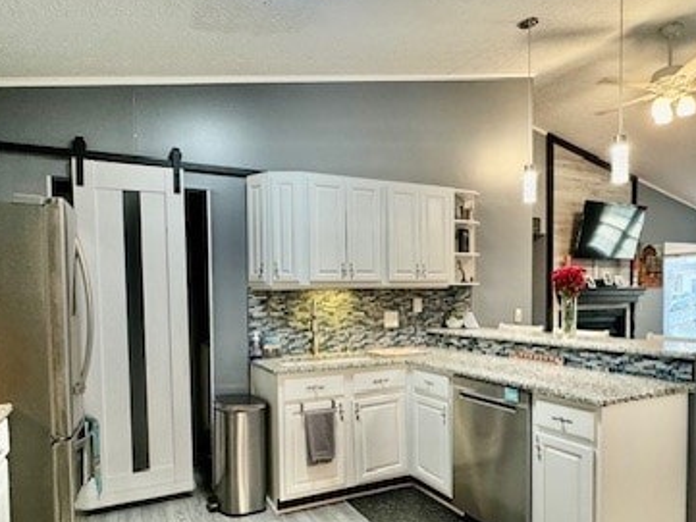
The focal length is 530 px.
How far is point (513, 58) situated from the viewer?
169 inches

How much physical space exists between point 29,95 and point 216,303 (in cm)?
172

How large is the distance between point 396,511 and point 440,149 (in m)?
2.96

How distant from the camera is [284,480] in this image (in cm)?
325

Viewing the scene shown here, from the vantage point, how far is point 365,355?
12.7ft

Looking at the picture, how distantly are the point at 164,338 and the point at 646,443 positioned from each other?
2.97 metres

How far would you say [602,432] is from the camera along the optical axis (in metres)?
2.14

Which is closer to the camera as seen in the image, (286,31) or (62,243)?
(62,243)

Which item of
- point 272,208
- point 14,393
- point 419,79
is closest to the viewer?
point 14,393

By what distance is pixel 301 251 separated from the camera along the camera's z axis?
373 centimetres

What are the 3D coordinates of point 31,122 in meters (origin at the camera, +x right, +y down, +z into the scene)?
(-1.97, -0.84, 3.53)

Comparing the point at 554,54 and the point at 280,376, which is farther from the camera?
the point at 554,54

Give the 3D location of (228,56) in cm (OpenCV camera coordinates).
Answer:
(-73, -125, 349)

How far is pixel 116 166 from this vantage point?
3647 millimetres

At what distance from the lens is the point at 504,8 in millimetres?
3327

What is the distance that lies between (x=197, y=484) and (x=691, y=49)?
5323 mm

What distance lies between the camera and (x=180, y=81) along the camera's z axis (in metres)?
3.84

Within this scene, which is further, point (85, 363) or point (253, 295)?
point (253, 295)

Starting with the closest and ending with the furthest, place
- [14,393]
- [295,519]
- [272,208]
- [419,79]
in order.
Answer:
[14,393] < [295,519] < [272,208] < [419,79]

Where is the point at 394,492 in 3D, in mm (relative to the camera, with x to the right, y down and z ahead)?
(332, 1642, 3531)

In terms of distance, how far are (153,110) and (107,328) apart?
4.94 ft

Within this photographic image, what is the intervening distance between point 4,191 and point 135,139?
2.79 ft

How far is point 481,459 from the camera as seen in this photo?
2861 mm
